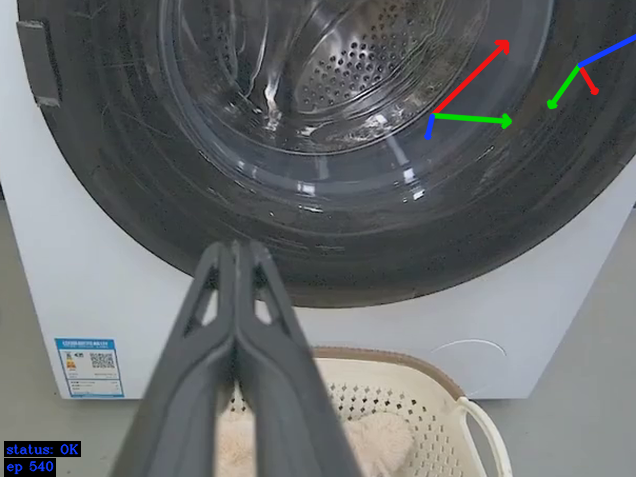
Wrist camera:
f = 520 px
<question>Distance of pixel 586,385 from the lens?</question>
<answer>0.816 meters</answer>
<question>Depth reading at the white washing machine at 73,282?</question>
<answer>0.530 meters</answer>
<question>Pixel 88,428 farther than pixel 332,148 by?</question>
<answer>0.127 meters</answer>
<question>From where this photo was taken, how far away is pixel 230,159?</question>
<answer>0.491 meters</answer>
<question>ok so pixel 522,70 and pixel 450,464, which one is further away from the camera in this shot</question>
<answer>Pixel 450,464</answer>
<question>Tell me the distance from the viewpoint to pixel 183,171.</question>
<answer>0.459 meters</answer>
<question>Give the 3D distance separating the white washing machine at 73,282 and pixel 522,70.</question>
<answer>0.485 meters</answer>
